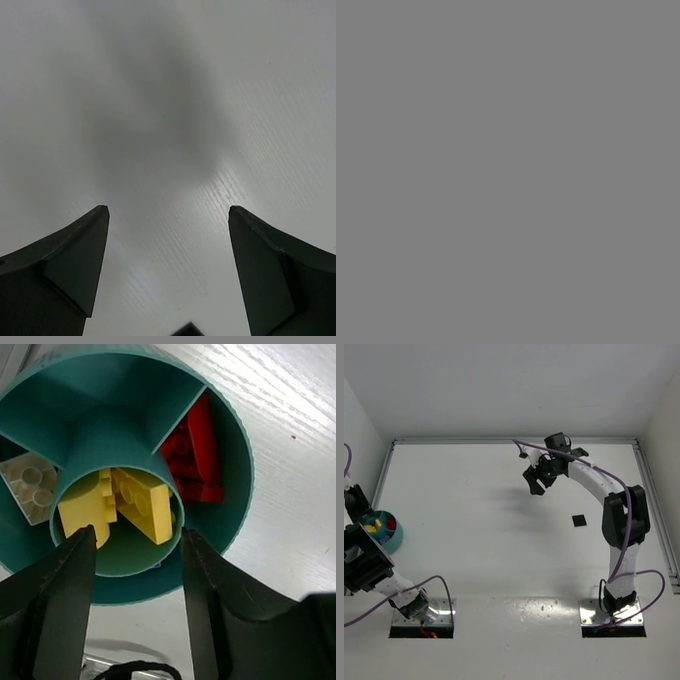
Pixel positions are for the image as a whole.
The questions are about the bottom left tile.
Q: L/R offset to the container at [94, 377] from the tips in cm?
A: Left 2.9 centimeters.
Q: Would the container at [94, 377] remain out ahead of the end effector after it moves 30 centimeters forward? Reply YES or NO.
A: NO.
